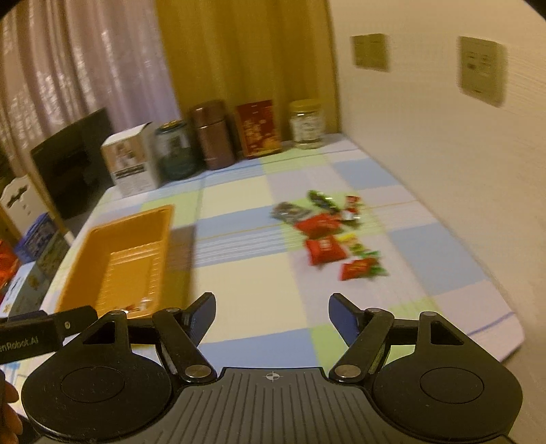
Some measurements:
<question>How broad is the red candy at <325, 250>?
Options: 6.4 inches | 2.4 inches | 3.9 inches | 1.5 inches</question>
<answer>1.5 inches</answer>
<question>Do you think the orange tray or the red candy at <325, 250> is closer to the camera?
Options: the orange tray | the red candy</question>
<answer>the red candy</answer>
